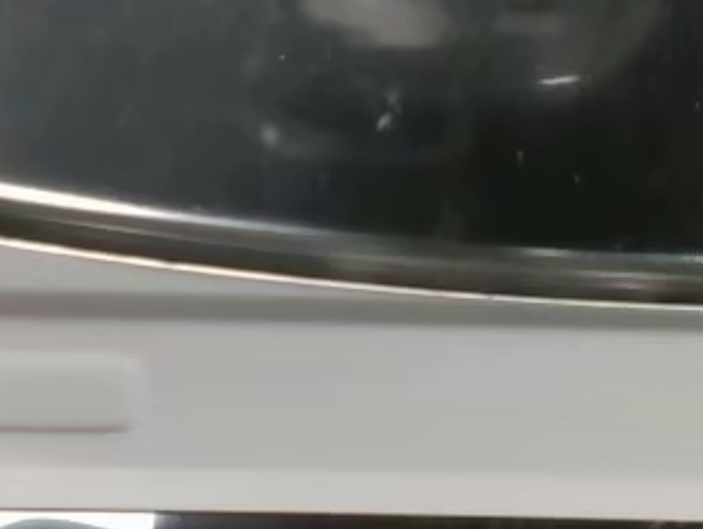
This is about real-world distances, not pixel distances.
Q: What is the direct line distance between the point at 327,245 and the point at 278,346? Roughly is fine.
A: 2cm
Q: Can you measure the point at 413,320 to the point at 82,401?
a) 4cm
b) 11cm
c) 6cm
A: a)
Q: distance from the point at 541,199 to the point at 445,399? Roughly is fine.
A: 3cm
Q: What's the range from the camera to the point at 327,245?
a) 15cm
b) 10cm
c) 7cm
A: a)
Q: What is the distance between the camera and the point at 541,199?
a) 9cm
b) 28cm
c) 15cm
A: c)
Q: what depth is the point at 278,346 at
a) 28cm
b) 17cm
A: b)
